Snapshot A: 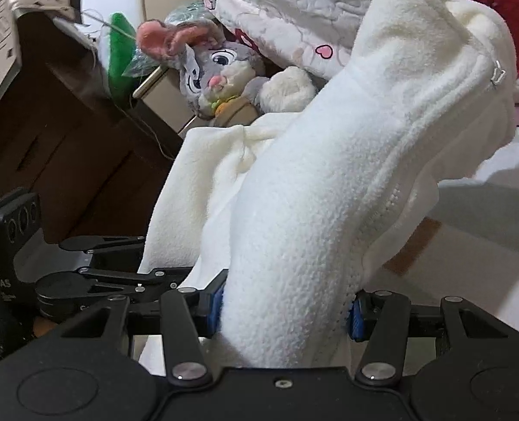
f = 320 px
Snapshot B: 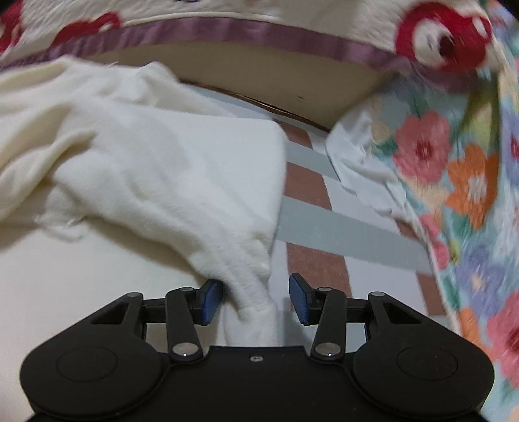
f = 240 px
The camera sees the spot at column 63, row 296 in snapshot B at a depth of 0.110 meters.
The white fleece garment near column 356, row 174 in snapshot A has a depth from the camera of 0.112 meters.
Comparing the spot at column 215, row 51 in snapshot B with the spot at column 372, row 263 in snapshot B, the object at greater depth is the spot at column 215, row 51 in snapshot B.
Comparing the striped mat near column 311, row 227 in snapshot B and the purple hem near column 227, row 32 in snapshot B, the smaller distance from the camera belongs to the striped mat.
